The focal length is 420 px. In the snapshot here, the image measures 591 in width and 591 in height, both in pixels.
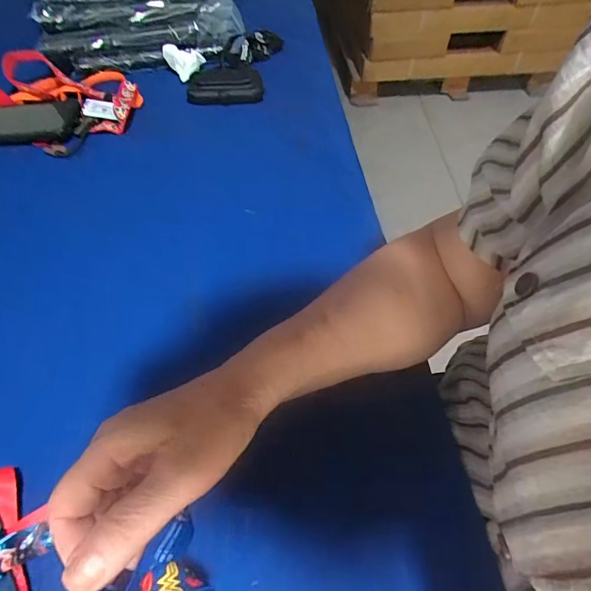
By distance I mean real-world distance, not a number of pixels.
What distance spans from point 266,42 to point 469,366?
61.6 centimetres

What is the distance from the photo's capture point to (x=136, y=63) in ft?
2.219

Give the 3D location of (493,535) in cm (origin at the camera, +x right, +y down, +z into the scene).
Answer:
(13.4, 16.2, 28.3)

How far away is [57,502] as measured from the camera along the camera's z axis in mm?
220

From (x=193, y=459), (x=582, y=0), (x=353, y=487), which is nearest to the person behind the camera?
(x=193, y=459)

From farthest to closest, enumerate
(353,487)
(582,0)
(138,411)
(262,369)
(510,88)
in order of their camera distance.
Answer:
(510,88) > (582,0) > (353,487) > (262,369) > (138,411)

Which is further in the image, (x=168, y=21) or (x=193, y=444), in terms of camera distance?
(x=168, y=21)

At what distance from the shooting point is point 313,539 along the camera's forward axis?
0.294 m

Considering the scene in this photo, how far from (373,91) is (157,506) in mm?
2405

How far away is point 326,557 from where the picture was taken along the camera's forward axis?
28.7cm

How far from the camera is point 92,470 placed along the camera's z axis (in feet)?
0.721

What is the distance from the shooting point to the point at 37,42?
24.11 inches

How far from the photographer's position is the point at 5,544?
10.32 inches

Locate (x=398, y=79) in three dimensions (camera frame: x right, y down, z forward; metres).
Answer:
(0.532, -1.115, 2.165)

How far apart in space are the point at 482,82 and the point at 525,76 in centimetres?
24.8

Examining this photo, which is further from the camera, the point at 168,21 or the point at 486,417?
the point at 168,21

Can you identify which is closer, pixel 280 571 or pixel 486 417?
pixel 280 571

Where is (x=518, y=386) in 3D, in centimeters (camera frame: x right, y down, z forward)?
(10.6, 4.4, 20.0)

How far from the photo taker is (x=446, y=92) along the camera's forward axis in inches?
88.61

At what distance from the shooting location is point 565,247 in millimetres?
192

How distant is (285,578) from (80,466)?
15.4cm

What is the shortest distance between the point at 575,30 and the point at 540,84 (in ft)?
0.894

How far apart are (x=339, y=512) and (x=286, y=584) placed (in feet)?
0.191
